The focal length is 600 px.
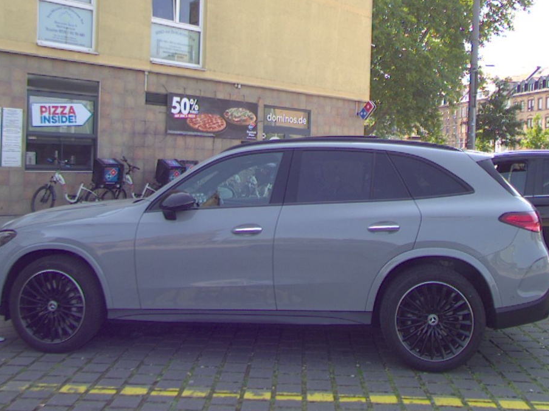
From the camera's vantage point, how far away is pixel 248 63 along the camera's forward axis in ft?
53.6

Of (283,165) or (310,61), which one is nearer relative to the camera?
(283,165)

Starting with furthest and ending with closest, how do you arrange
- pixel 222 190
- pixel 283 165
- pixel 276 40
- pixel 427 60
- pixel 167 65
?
pixel 427 60
pixel 276 40
pixel 167 65
pixel 222 190
pixel 283 165

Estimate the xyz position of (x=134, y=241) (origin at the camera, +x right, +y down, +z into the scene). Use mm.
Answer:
(-1066, 262, 4589)

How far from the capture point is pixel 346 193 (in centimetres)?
461

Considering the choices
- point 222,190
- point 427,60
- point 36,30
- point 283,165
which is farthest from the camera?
point 427,60

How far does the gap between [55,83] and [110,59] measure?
4.44ft

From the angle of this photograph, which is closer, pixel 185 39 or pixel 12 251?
pixel 12 251

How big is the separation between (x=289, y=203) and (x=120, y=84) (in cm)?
1041

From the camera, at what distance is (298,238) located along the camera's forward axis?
4.47 meters

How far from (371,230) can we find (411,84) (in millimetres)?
25074

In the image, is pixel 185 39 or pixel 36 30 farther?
pixel 185 39

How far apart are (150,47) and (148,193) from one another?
32.8 feet

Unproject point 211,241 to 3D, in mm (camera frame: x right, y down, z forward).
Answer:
(-472, 260, 4518)

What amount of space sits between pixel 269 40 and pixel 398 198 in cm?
1310

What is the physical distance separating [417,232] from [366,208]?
403 millimetres

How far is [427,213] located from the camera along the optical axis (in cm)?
437

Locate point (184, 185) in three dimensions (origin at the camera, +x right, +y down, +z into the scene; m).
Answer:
(-0.70, -0.15, 4.69)

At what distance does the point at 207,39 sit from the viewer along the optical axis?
1535 centimetres

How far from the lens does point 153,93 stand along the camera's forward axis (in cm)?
1452

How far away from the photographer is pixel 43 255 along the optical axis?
186 inches

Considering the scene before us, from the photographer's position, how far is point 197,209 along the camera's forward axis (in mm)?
4605

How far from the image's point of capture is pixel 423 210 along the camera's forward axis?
174 inches
